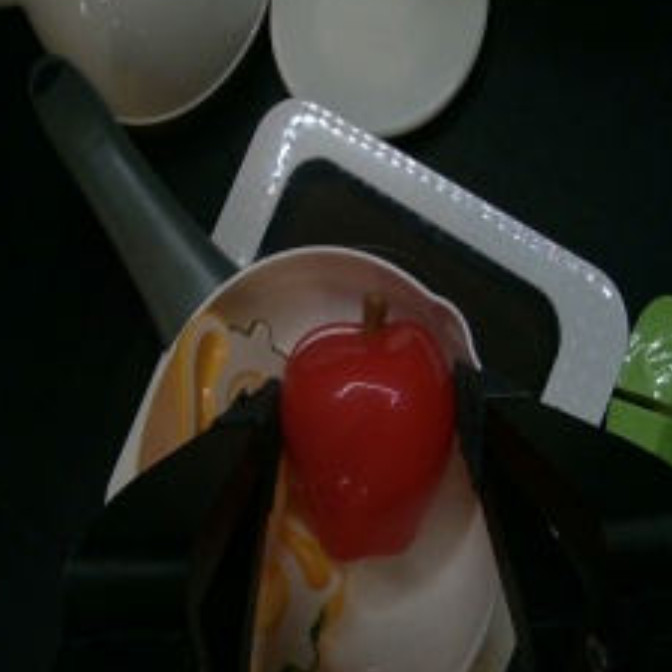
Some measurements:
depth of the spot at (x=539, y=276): 6.9 inches
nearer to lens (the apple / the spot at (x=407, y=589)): the apple
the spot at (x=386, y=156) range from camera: 7.7 inches
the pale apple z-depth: no pale apple in this image
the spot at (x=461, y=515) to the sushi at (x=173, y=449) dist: sushi not found
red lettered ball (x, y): no red lettered ball visible
